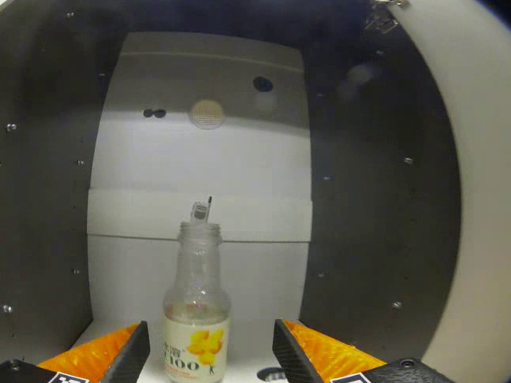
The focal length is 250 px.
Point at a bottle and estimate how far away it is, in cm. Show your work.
Pixel: (195, 303)
Opposite edges: (165, 295), (227, 295)
Apparent size = 227 − 165 = 62 px
Real size ≈ 5.3 cm
Distance = focal length × real size / apparent size = 250 × 5.3 / 62 = 21.4 cm
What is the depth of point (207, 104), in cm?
36.8
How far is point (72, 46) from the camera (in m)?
0.178
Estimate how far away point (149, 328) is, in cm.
34.3
